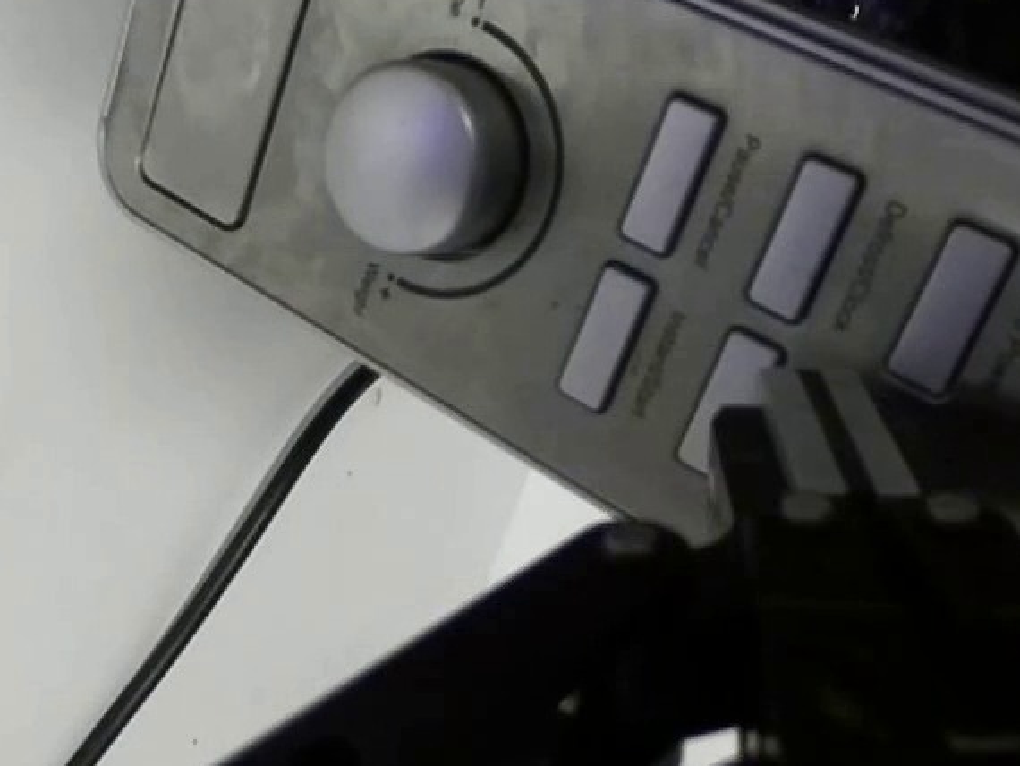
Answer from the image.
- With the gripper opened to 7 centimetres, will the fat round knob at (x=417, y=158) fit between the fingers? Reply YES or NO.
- YES
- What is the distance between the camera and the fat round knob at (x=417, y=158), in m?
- 0.184 metres
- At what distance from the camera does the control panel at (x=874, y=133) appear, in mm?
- 163 millimetres
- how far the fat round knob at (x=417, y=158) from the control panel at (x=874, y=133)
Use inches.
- 2.6 inches
